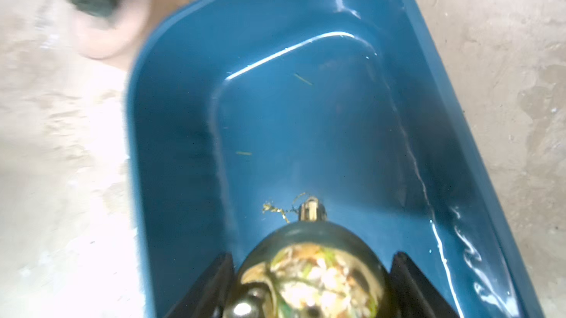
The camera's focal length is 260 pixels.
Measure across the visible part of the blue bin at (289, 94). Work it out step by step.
Actual size ≈ 16.5 cm
Edges: (143, 261), (470, 134)
Size in pixels = √((470 − 143)² + (261 − 134)²) = 351 px
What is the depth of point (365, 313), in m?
0.067
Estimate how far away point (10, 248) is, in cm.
24.5
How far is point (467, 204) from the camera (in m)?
0.118
